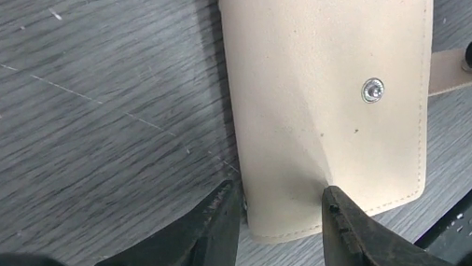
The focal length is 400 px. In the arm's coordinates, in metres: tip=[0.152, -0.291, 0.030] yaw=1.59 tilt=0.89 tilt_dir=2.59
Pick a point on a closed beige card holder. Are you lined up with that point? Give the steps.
Closed beige card holder: at (328, 75)
Spot straight below the gripper: (278, 190)
Gap right in the picture ≈ 0.011 m
Gap up in the picture ≈ 0.043 m
Picture right, in the arm's axes = (cos(yaw), sin(yaw)) = (cos(1.59), sin(1.59)) = (-0.019, 1.000)
Picture up, in the arm's axes = (-sin(yaw), cos(yaw)) = (-1.000, -0.019)
Move = gap right × picture right + gap up × picture up = 0.011 × (-0.019, 1.000) + 0.043 × (-1.000, -0.019) = (-0.043, 0.010) m
New position = tip + move = (0.152, -0.291) + (-0.043, 0.010) = (0.109, -0.281) m
Distance to move = √((-0.043)² + 0.010²) = 0.044 m
Lined up (within 0.02 m)? 0.044 ≥ 0.02, so no
